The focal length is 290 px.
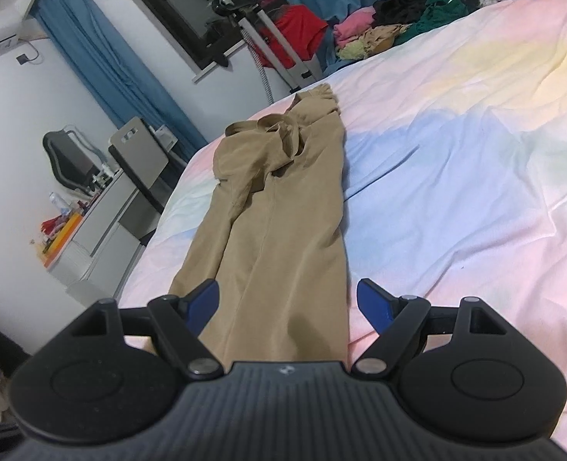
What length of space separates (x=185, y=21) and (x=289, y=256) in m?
1.940

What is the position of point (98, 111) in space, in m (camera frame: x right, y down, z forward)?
(-1.373, -0.852, 1.644)

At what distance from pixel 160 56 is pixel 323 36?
3.700 feet

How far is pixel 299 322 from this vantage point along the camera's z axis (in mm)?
225

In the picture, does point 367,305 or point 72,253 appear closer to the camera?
point 367,305

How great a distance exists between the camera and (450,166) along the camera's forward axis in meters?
0.245

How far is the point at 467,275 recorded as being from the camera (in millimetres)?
174

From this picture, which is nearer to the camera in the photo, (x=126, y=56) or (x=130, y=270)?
(x=130, y=270)

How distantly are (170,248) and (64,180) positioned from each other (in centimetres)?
134.4

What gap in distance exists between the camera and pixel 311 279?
9.67 inches

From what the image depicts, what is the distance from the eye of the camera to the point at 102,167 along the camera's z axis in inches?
58.66

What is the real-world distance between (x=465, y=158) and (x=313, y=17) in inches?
46.66

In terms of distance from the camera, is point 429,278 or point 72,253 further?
point 72,253

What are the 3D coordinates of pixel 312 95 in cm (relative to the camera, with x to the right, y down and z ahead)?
(5.4, -25.1, 48.9)

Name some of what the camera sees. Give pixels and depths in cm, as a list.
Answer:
- pastel bedsheet (457,150): 25.1 cm
- tan trousers (283,216): 33.1 cm

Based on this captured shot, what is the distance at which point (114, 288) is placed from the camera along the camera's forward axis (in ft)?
3.621

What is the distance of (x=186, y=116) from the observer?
1.808 metres

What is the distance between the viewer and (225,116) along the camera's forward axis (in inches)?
70.92
